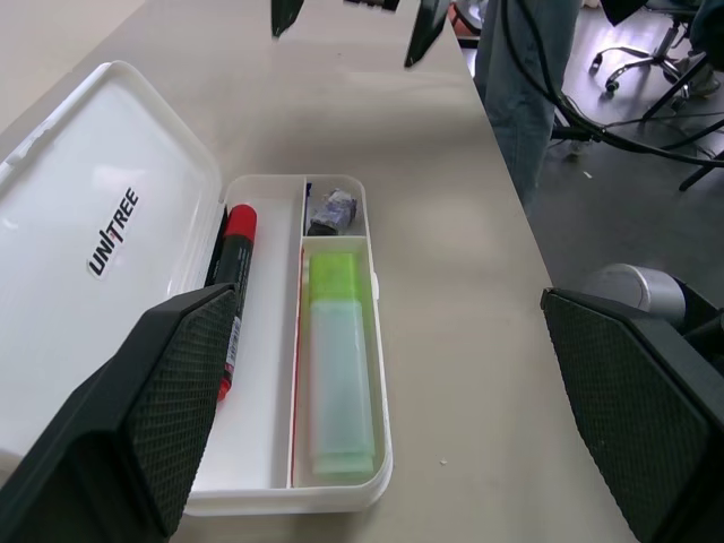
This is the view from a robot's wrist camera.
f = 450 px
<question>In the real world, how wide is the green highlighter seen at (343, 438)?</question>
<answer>0.023 meters</answer>
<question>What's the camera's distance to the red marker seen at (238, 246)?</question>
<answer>0.235 meters</answer>
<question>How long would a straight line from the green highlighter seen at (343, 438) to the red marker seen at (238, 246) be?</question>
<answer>0.117 meters</answer>
